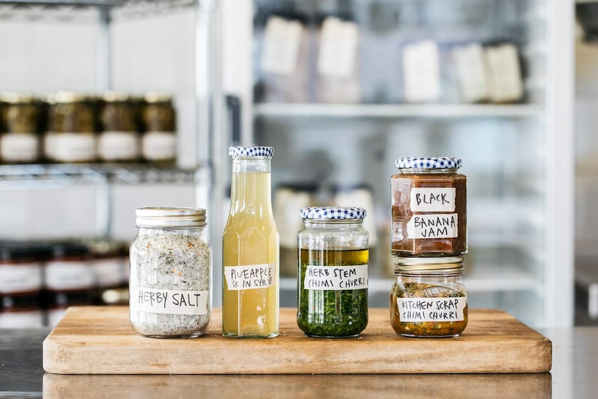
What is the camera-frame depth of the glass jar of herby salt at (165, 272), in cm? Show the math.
Edges: (170, 207), (170, 337)
Actual size across the view ≈ 12.8 cm
Size in the image = 337 − 207 = 130 px
Focal length ≈ 1350 px
Distance from the camera = focal length × actual size ÷ size in the image = 1350 × 12.8 ÷ 130 = 132.9 cm
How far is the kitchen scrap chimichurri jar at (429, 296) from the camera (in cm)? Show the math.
Edges: (429, 257), (429, 337)
Actual size across the view ≈ 8.0 cm
Size in the image = 337 − 257 = 80 px
Distance from the camera = focal length × actual size ÷ size in the image = 1350 × 8.0 ÷ 80 = 135.0 cm
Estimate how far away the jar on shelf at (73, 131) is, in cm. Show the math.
Edges: (70, 91), (70, 162)
Actual size across the view ≈ 11.2 cm
Size in the image = 162 − 91 = 71 px
Distance from the camera = focal length × actual size ÷ size in the image = 1350 × 11.2 ÷ 71 = 213.0 cm
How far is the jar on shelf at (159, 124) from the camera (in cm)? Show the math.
Edges: (159, 93), (159, 165)
Actual size across the view ≈ 11.6 cm
Size in the image = 165 − 93 = 72 px
Distance from the camera = focal length × actual size ÷ size in the image = 1350 × 11.6 ÷ 72 = 217.5 cm
